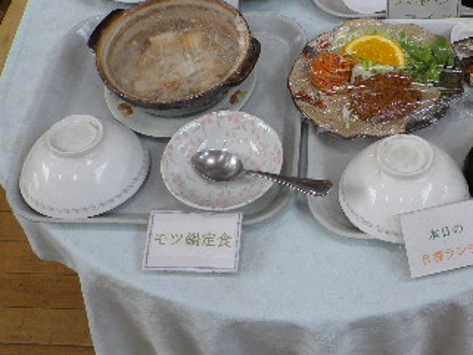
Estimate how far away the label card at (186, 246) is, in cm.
81.5
